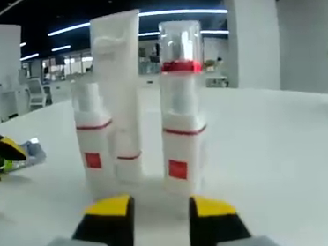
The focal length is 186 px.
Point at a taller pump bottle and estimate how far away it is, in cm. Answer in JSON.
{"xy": [181, 120], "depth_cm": 12.2}
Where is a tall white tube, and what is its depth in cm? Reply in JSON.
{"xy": [116, 76], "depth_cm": 17.3}
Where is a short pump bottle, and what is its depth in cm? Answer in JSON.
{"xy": [92, 142], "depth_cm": 14.5}
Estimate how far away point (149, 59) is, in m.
4.843
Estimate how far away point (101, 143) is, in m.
0.148
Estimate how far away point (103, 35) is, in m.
0.164
